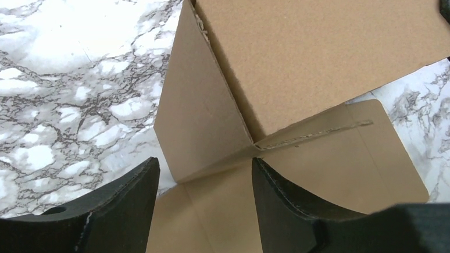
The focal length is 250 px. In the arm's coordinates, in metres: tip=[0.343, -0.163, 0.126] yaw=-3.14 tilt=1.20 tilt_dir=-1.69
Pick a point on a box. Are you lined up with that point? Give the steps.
Box: at (282, 52)
Where the gripper would land if it went straight down: (204, 163)
Gap right in the image ≈ 0.011 m
Gap up in the image ≈ 0.032 m
Image right, in the arm's axes = (cos(yaw), sin(yaw)) = (cos(-3.14), sin(-3.14)) = (-1.000, -0.002)
Image up, in the arm's axes = (-sin(yaw), cos(yaw)) = (0.002, -1.000)
Move = gap right * image right + gap up * image up = 0.011 * (-1.000, -0.002) + 0.032 * (0.002, -1.000) = (-0.011, -0.032) m
New position = tip + move = (0.343, -0.163) + (-0.011, -0.032) = (0.332, -0.195) m
Distance to move = sqrt((-0.011)^2 + (-0.032)^2) = 0.034 m
Lined up (within 0.02 m)? 0.034 >= 0.02, so no
